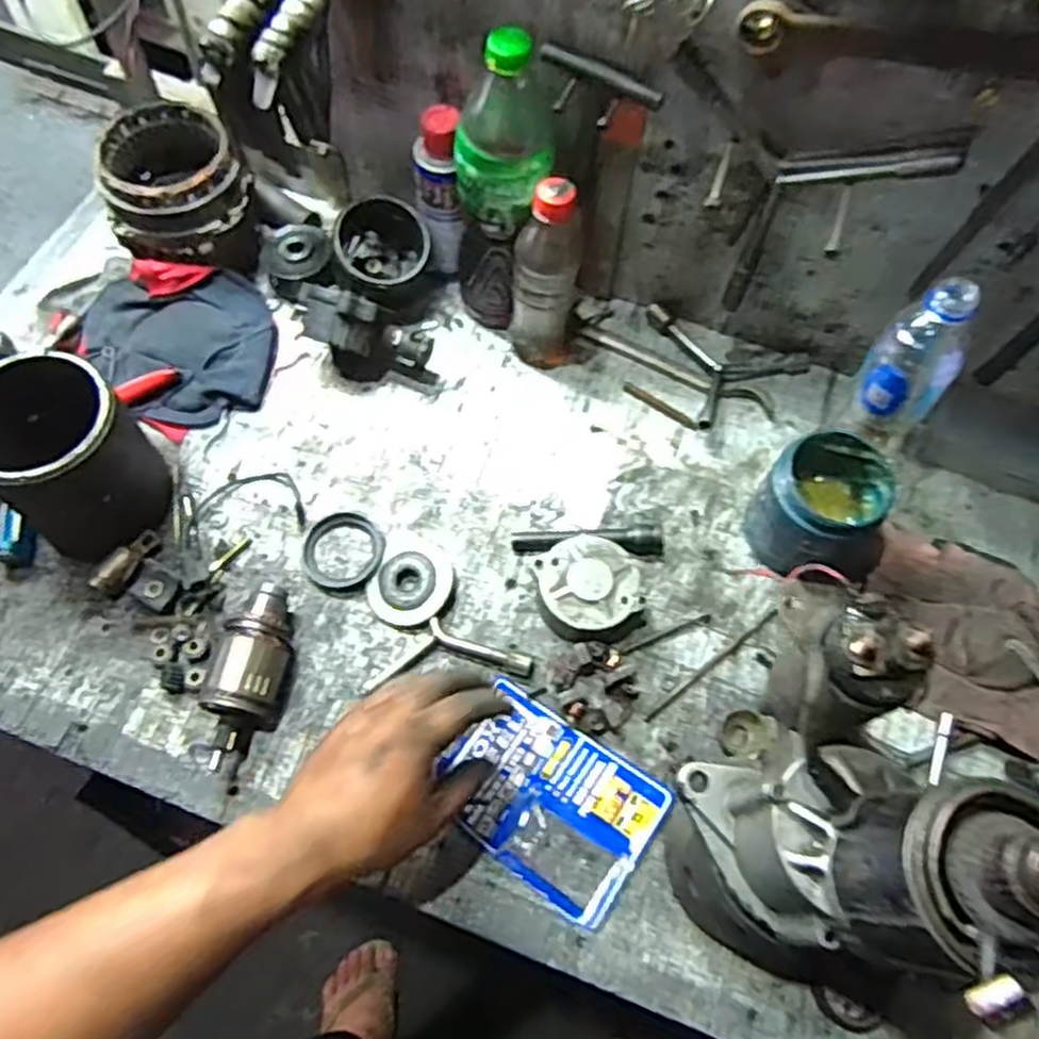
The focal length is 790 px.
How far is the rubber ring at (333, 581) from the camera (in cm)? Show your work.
Endpoints: (301, 552), (384, 552)
Real span ≈ 6.9 cm
Apparent span = 384 − 301 = 83 px
Distance = focal length × real span / apparent span = 790 × 6.9 / 83 = 65.7 cm
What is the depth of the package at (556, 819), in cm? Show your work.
Endpoints: (452, 743), (635, 871)
Real span ≈ 16.7 cm
Apparent span = √((635 − 452)² + (871 − 743)²) = 223 px
Distance = focal length × real span / apparent span = 790 × 16.7 / 223 = 59.2 cm
